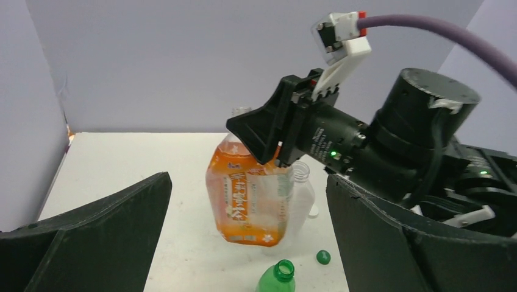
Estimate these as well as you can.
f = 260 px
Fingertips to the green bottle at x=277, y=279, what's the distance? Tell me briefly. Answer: I estimate 30.1 cm.
